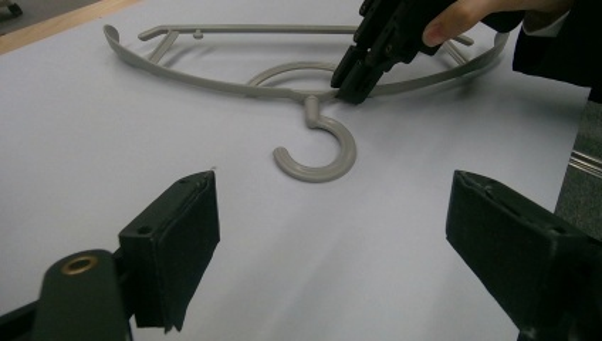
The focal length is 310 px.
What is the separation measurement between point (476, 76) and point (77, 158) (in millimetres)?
367

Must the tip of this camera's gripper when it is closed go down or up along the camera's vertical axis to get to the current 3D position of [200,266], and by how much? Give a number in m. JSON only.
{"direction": "down", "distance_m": 0.019}

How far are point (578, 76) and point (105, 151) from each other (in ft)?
1.25

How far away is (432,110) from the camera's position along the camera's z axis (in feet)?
0.90

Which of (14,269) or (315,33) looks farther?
(315,33)

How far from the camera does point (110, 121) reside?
0.854 ft

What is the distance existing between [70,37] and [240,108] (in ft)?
0.78

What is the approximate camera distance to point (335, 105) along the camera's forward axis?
10.89 inches

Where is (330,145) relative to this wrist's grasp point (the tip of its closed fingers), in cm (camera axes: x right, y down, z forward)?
(1.3, -2.8, 13.5)

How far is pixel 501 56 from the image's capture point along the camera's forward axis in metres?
0.33

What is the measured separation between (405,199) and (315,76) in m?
0.16

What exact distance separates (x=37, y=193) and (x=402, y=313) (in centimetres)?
25.3

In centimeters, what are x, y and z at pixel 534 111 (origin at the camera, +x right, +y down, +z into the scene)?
(21.1, -5.4, 27.7)

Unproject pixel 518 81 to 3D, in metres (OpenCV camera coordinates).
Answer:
(0.216, -0.089, 0.304)

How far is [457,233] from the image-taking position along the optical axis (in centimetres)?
9.2

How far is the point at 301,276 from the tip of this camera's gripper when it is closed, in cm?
8.8

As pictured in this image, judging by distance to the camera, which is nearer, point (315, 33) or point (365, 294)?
point (365, 294)

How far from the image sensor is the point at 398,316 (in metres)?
0.17

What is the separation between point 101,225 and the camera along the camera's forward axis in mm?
200

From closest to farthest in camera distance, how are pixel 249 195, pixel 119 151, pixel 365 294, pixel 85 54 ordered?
pixel 365 294
pixel 249 195
pixel 119 151
pixel 85 54

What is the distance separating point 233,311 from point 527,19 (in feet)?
1.00

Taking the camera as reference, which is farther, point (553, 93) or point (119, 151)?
point (553, 93)

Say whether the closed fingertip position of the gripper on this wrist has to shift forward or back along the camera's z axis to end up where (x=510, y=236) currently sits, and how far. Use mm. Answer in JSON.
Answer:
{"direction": "back", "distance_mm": 40}

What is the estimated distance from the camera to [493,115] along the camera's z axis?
27.2 cm

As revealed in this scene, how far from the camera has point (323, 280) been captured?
0.591 ft

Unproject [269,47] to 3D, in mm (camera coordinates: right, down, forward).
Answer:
(-36, -135, 337)

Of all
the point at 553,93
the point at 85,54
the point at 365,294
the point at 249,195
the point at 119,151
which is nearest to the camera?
the point at 365,294
